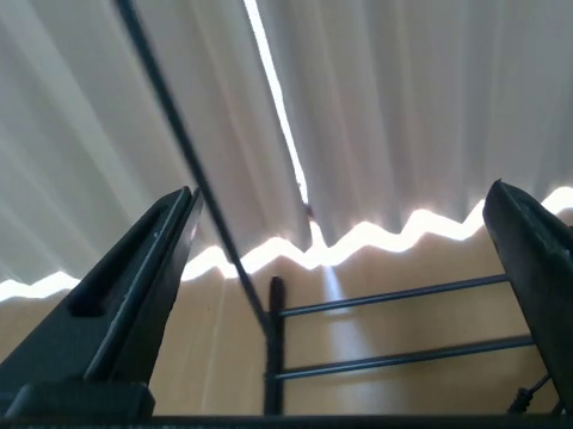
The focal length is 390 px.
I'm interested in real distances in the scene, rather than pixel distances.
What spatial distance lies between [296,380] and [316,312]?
0.171m

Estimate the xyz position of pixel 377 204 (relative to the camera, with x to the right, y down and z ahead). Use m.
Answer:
(0.240, -0.028, 1.007)

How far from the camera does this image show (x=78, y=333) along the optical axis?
0.427 feet

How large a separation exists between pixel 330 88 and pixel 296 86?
0.247 feet

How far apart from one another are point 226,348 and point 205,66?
2.138ft

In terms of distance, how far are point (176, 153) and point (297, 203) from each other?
0.314m

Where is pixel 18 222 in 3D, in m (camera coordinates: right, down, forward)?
(-0.729, 0.021, 1.111)

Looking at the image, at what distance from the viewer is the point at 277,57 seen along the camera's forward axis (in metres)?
0.746

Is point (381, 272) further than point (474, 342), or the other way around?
point (381, 272)

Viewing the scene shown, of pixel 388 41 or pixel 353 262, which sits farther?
pixel 353 262

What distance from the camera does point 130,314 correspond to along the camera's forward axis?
0.141 m

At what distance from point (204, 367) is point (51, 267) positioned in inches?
25.14

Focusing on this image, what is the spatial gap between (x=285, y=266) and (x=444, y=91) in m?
0.607

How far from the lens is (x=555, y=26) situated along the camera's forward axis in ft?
2.341

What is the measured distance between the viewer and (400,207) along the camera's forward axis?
1.004 metres

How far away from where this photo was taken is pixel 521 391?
70.5 centimetres

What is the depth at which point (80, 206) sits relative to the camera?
1.051 m

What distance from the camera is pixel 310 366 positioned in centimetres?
86.8

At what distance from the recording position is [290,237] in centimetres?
109.1

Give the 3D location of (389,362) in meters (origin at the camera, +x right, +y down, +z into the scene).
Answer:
(0.223, 0.320, 0.823)

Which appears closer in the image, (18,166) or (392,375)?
(392,375)
